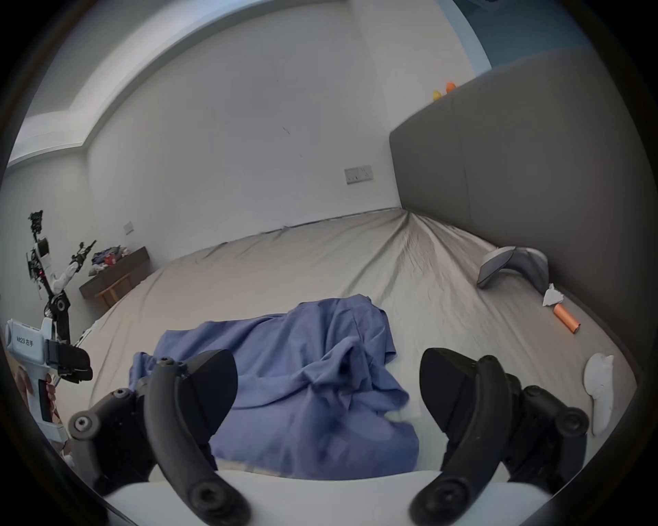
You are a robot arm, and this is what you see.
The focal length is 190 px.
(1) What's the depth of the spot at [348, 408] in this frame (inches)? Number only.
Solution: 7.0
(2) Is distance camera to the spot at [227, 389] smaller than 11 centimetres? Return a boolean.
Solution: true
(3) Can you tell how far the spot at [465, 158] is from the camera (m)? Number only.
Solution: 0.438
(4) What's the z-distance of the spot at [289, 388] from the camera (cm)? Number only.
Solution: 20.2
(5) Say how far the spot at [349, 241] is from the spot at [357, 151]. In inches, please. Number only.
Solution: 28.7
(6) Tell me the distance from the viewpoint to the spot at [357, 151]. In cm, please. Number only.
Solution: 111.1
